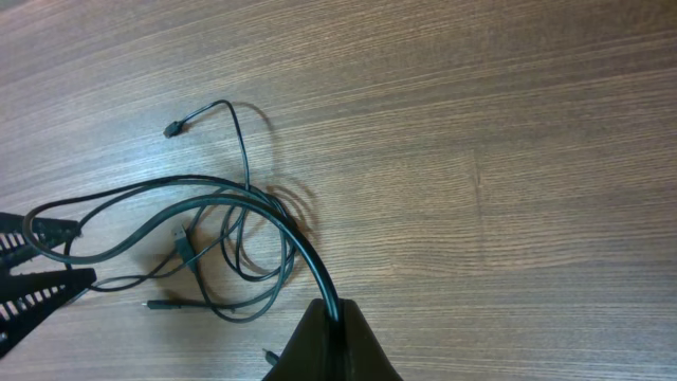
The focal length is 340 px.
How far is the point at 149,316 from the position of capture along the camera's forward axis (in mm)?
359

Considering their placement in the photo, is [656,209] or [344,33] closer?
[656,209]

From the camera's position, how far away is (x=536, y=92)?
0.275 metres

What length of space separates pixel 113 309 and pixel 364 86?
14.00 inches

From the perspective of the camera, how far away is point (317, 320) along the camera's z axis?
0.077 m

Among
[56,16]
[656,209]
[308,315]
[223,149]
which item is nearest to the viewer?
[308,315]

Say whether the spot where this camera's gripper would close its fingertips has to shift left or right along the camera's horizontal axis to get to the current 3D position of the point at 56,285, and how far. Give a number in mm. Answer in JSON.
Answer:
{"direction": "left", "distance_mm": 202}

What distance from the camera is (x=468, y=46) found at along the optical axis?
291mm

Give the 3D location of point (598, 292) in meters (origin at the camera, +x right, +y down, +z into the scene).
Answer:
(0.200, 0.078, 0.258)

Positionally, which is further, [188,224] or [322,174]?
[188,224]

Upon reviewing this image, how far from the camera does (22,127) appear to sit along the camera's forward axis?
42.0 centimetres

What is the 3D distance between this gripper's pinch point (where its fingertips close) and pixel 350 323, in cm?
2.0

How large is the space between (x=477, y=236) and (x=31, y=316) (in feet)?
1.124

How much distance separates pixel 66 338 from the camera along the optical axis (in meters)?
0.387

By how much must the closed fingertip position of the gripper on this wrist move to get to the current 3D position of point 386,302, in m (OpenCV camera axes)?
(0.045, 0.063, 0.203)

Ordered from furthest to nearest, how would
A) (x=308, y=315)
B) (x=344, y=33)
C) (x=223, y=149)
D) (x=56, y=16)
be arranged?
(x=56, y=16) → (x=223, y=149) → (x=344, y=33) → (x=308, y=315)

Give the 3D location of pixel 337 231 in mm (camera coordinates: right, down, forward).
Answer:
(3, 38, 312)

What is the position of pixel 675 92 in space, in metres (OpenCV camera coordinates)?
(0.251, -0.072, 0.251)

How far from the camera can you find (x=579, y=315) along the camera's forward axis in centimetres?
26.0

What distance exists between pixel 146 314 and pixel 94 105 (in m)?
0.245

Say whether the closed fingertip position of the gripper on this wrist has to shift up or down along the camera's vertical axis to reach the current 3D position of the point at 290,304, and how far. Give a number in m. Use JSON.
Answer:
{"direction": "down", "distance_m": 0.072}

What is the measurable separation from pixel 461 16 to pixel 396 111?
98 mm

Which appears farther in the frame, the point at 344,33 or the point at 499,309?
the point at 344,33

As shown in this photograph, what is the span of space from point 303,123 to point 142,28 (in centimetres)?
22.6

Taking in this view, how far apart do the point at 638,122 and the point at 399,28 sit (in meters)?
0.202

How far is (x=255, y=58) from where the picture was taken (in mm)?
342

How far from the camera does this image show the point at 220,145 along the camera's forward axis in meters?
0.347
